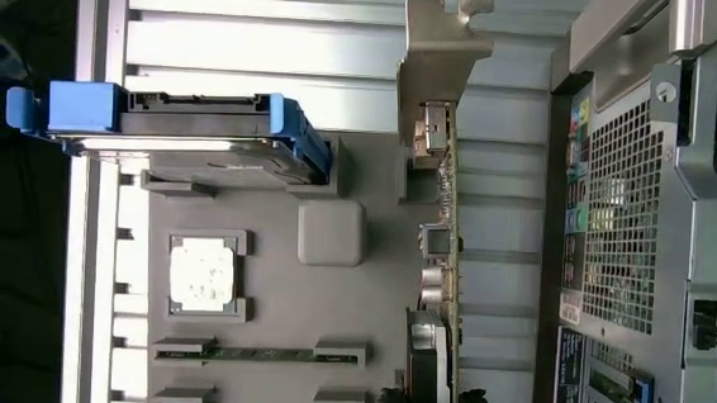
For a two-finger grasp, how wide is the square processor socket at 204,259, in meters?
Maybe 0.049 meters.
